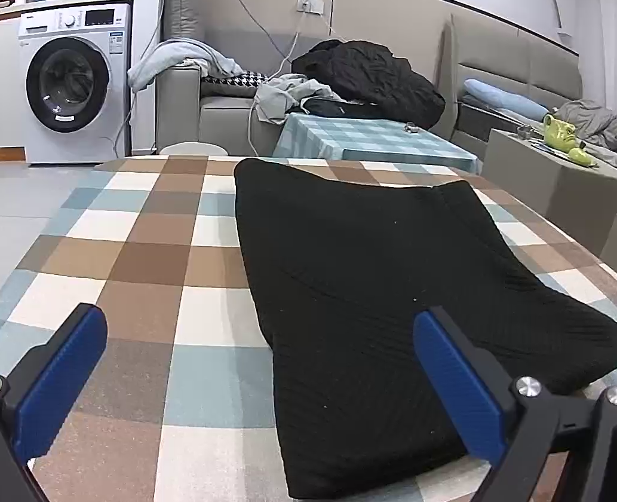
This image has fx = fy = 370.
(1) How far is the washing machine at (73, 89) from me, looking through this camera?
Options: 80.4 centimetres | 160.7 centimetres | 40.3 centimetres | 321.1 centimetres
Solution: 160.7 centimetres
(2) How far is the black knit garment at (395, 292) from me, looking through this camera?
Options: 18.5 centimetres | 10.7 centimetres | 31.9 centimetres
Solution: 31.9 centimetres
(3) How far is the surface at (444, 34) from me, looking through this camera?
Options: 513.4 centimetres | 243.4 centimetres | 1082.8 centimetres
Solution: 243.4 centimetres
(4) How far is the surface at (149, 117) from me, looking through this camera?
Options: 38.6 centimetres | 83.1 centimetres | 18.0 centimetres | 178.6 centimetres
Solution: 178.6 centimetres
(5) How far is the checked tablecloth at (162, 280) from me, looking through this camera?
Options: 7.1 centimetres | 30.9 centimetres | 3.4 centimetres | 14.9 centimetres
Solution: 30.9 centimetres
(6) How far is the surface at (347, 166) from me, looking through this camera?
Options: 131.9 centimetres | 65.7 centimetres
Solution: 65.7 centimetres
